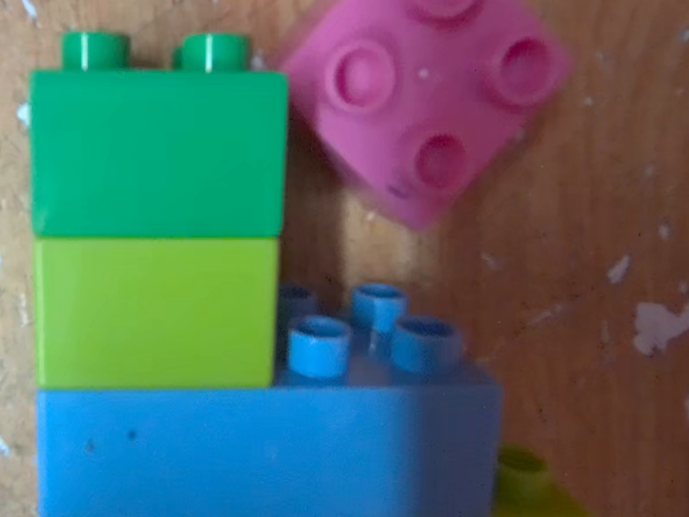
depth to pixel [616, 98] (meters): 0.126
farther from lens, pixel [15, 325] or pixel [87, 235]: pixel [15, 325]
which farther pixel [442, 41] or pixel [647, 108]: pixel [647, 108]
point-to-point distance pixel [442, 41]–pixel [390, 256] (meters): 0.039
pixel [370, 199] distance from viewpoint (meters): 0.102
